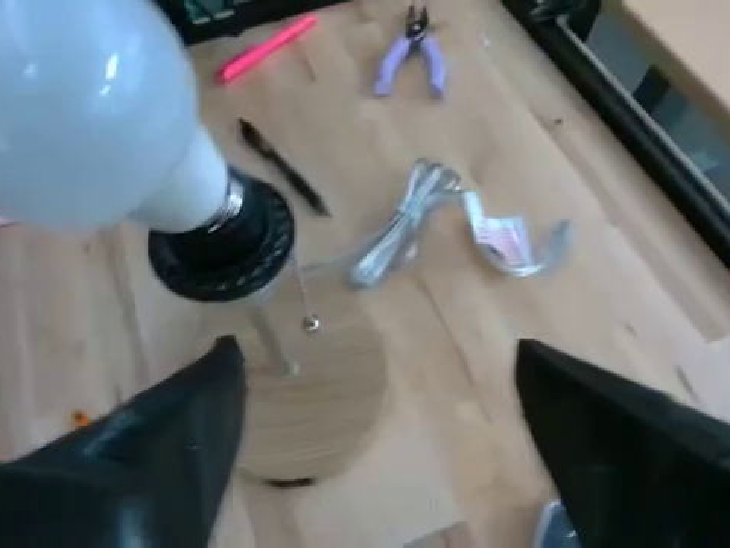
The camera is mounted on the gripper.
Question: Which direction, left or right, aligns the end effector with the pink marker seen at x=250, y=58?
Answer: Left, that's it.

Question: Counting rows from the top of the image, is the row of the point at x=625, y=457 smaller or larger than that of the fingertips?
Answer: The row number is larger for the point at x=625, y=457.

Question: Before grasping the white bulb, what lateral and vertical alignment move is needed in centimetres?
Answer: Shift it 6.3 centimetres left and 5.6 centimetres up.

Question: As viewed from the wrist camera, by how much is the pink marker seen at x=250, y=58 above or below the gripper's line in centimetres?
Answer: Roughly 8.3 centimetres up.

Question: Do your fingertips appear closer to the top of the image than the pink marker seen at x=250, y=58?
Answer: No.

